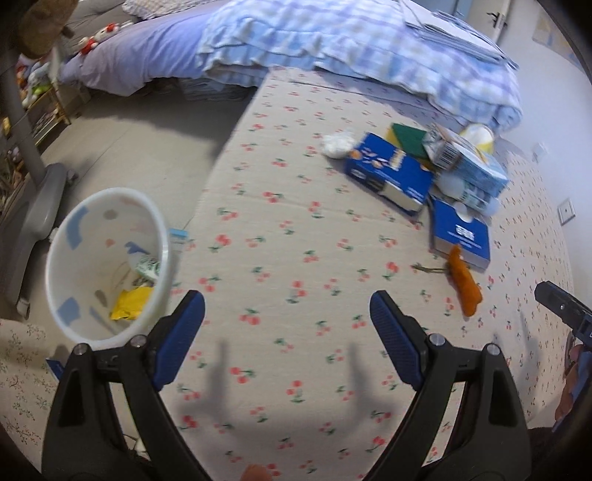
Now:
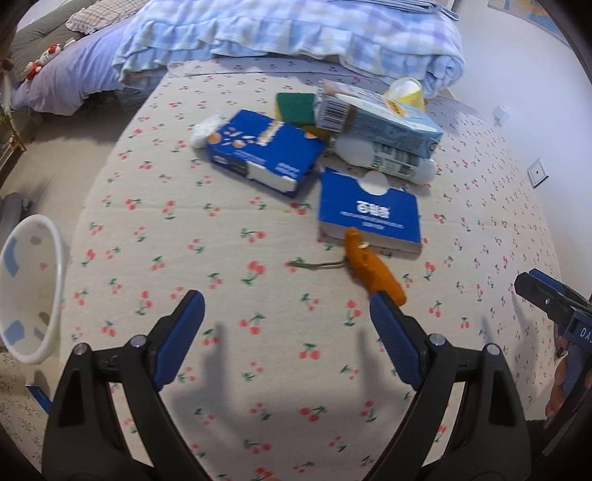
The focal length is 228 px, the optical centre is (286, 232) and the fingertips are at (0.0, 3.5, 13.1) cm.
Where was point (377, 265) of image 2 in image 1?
[467, 273]
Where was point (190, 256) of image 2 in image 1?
[341, 253]
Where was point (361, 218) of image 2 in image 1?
[459, 238]
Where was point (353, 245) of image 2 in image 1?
[456, 257]
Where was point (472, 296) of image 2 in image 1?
[514, 306]
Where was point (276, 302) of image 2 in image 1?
[406, 295]
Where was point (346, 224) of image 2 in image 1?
[452, 241]
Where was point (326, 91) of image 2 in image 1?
[444, 137]
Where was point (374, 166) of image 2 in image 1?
[461, 198]
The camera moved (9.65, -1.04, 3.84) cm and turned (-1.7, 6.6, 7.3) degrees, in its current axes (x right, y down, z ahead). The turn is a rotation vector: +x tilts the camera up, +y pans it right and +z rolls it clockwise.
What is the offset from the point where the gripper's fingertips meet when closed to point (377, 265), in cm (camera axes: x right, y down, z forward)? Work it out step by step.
Same point in image 1: (467, 273)
Lens distortion: too large to triangulate
Estimated depth ≈ 15.3 cm
Right of the camera ≈ 6.5 cm
Down from the camera ≈ 2.3 cm
From the fingertips = (right, down, depth) − fingertips = (6.5, 2.3, 15.3) − (0.0, 3.5, 13.1) = (6.5, -1.2, 2.2) cm
Between the fingers? no
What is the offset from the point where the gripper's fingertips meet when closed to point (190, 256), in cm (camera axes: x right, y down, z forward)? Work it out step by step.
Same point in image 1: (341, 253)
Lens distortion: small
Without the rotation = (341, 253) rotated by (1.7, -6.6, -7.3) degrees = (316, 240)
Shift in x = 316 − 190 = 126 px
Pixels from centre = 316 − 286 = 30 px
Depth = (focal length × move right − pixels from centre × move ahead) ÷ shift = (228 × 9.65 − 30 × 3.84) ÷ 126 = (2200.2 − 115.2) ÷ 126 = 2085 ÷ 126 = 16.5 cm
Right of the camera ≈ -7.5 cm
Down from the camera ≈ 1.9 cm
From the fingertips = (right, down, depth) − fingertips = (-7.5, 1.9, 16.5) − (0.0, 3.5, 13.1) = (-7.5, -1.6, 3.4) cm
Between the fingers? no
